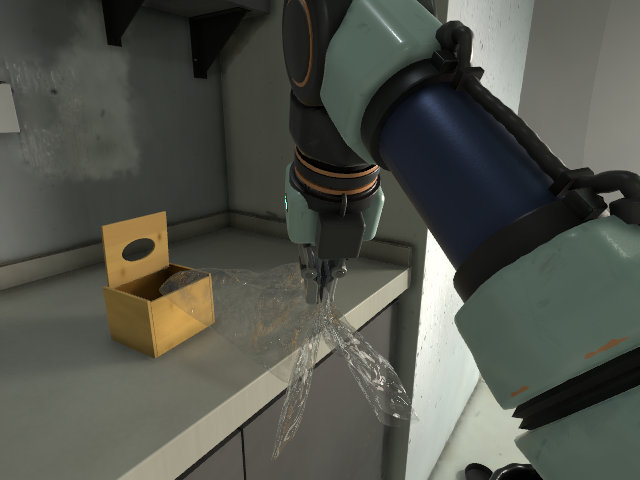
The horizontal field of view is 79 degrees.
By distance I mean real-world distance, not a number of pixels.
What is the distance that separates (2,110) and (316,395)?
0.771 meters

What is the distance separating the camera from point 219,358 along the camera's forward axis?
0.559 meters

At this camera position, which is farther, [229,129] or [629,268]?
[229,129]

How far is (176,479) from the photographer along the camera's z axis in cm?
47.3

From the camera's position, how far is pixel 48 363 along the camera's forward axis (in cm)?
54.5

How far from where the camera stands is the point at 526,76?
80.51 inches

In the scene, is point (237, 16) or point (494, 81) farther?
point (494, 81)

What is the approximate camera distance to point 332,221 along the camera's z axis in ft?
0.898

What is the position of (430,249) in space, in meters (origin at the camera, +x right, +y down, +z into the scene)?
(0.258, 0.022, 0.912)

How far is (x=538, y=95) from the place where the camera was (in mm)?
2034

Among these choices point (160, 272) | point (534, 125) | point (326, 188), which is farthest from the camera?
point (534, 125)

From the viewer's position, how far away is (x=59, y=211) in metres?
0.847

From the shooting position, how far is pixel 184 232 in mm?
1099

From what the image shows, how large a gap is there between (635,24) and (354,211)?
224.1 centimetres

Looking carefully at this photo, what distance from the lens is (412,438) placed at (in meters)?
1.074

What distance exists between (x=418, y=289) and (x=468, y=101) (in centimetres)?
80.1

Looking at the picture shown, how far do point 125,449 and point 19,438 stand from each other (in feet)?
0.396

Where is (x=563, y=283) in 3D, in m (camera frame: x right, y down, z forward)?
(0.065, 0.012, 0.105)

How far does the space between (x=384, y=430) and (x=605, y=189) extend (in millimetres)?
1061

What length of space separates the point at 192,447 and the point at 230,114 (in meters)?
0.931

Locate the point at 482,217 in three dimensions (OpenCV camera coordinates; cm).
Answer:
(5.5, -0.8, 13.3)

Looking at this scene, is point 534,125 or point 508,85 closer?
point 508,85

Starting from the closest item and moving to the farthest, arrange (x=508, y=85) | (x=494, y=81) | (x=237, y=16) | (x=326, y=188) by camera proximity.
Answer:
(x=326, y=188) → (x=237, y=16) → (x=494, y=81) → (x=508, y=85)
